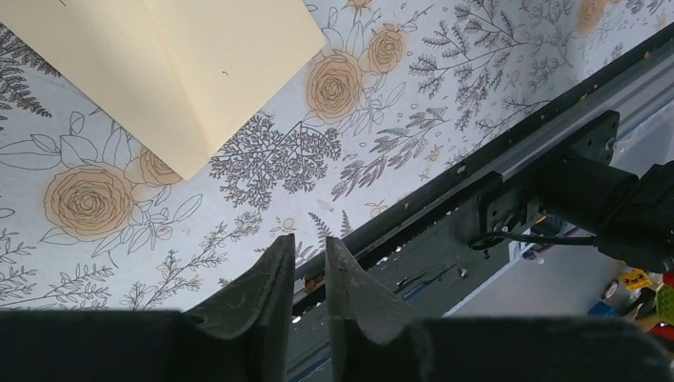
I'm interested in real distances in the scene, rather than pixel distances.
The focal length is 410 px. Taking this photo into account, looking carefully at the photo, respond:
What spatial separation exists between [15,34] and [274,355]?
0.538 feet

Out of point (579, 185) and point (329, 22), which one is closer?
point (329, 22)

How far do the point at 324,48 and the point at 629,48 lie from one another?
356 mm

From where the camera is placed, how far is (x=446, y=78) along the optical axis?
0.972ft

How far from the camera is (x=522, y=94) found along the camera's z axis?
35.3cm

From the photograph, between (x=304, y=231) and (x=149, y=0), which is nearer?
(x=149, y=0)

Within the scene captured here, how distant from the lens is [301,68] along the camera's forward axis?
230 millimetres

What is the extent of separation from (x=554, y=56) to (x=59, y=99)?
0.365 m

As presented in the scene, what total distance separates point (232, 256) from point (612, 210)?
0.315 meters

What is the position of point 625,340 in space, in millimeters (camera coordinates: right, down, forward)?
(23, 12, 33)

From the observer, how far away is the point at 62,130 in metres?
0.176

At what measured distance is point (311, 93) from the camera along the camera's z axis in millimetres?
240

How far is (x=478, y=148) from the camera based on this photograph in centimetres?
34.6

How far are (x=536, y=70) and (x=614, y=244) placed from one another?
0.156 meters

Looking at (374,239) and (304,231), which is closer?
(304,231)

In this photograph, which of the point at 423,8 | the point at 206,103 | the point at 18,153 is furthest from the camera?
the point at 423,8

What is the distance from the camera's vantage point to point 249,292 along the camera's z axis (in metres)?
0.089

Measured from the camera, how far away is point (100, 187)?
19.4 cm

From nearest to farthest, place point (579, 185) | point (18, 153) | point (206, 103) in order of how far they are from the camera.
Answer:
point (18, 153) < point (206, 103) < point (579, 185)

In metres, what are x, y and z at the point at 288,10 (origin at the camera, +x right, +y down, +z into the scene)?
(-0.025, -0.094, 0.212)

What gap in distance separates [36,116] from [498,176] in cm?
34.4

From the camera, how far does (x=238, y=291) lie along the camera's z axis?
90 millimetres

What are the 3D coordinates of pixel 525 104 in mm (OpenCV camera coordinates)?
(161, -75, 361)
